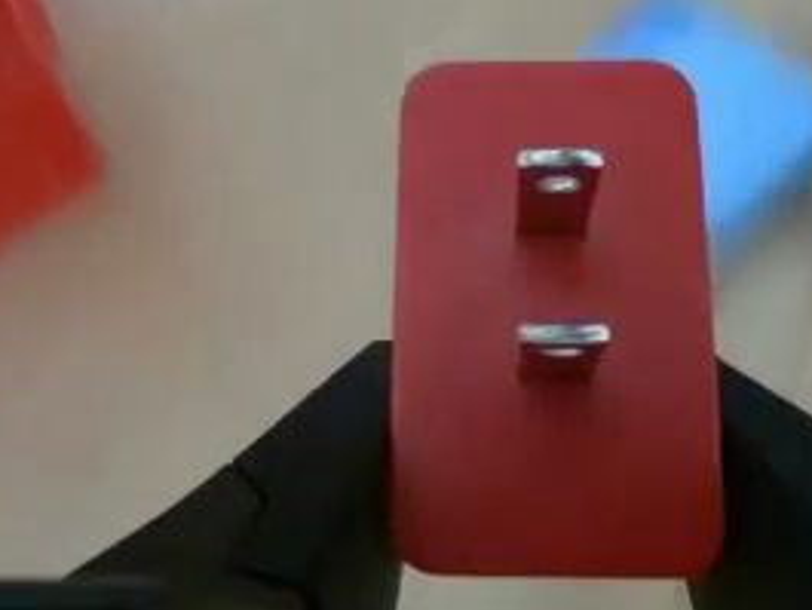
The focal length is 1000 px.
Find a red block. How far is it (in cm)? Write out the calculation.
Position in the image: (556, 317)
Edge pixels: (556, 62), (556, 574)
Apparent size = 574 − 62 = 512 px
Actual size ≈ 4.4 cm
Distance from the camera = focal length × actual size / apparent size = 1000 × 4.4 / 512 = 8.6 cm
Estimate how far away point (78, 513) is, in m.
0.193
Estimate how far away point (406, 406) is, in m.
0.083
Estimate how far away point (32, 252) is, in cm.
21.8
